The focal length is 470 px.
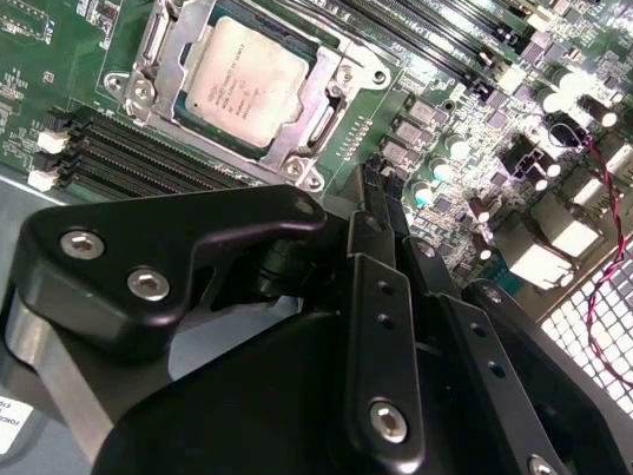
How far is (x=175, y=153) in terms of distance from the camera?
20.8 centimetres

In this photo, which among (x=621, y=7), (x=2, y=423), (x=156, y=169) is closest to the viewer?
(x=2, y=423)

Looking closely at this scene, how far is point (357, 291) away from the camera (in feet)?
0.29

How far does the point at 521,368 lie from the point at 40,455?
0.14 meters

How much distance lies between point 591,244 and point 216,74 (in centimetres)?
17.1

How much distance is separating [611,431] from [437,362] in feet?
0.11

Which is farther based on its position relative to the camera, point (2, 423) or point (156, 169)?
point (156, 169)

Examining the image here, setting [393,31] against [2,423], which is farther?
[393,31]

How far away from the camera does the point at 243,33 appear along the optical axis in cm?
17.3

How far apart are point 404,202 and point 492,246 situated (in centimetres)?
5.1

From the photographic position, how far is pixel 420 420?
6.8cm

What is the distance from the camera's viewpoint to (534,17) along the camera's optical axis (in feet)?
0.51

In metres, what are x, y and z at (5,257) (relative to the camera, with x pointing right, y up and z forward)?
(-0.122, -0.008, 0.186)

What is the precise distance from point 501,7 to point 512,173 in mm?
67

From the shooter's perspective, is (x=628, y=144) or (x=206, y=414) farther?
(x=628, y=144)

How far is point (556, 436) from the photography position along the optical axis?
0.10 metres

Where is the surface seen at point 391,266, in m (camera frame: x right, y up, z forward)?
(0.018, -0.007, 0.113)

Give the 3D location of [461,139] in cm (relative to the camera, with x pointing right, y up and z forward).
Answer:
(6.1, 4.1, 19.4)

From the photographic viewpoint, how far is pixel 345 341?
0.257 feet

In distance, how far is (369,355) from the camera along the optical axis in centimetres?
7.5

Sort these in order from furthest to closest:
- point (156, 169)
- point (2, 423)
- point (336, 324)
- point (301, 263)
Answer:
point (156, 169) > point (2, 423) > point (301, 263) > point (336, 324)

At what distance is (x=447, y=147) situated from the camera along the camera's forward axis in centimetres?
20.1

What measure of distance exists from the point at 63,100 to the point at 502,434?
0.21m
